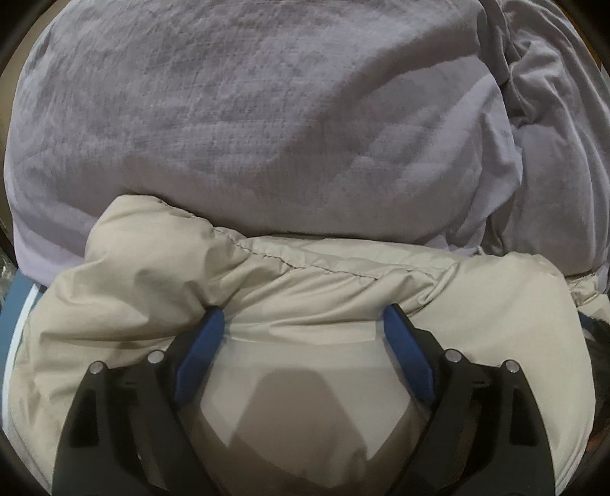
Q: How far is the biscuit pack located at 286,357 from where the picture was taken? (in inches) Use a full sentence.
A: No biscuit pack in view, so I can't say.
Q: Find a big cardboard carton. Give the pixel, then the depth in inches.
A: I can't see the big cardboard carton here.
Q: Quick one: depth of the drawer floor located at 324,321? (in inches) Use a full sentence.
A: No drawer floor in view, so I can't say.
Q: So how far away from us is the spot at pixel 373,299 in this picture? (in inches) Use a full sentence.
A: The camera is separated from the spot at pixel 373,299 by 4 inches.
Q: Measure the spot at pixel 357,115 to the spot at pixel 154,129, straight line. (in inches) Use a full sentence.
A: As the crow flies, the spot at pixel 357,115 to the spot at pixel 154,129 is 4 inches.
